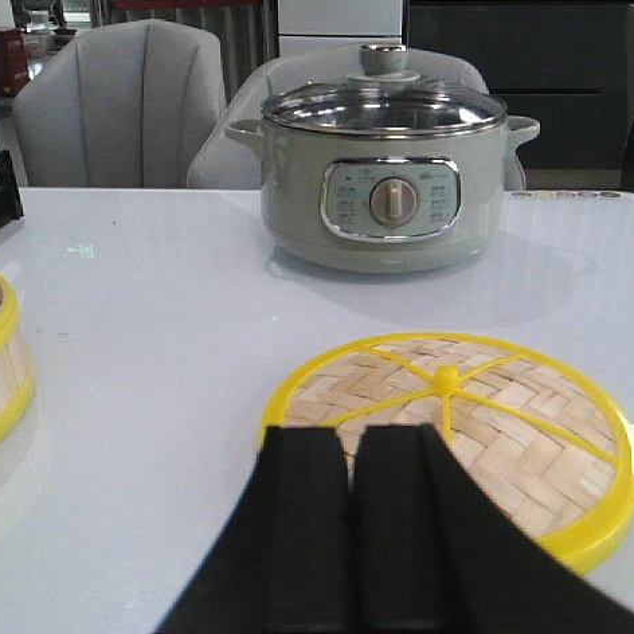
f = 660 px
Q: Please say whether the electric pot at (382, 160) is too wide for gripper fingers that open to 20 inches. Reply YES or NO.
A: NO
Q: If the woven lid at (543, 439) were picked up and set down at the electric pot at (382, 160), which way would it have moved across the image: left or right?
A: left
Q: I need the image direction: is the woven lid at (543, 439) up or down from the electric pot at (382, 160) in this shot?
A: down
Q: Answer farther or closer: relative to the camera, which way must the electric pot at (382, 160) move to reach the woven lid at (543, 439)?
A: closer
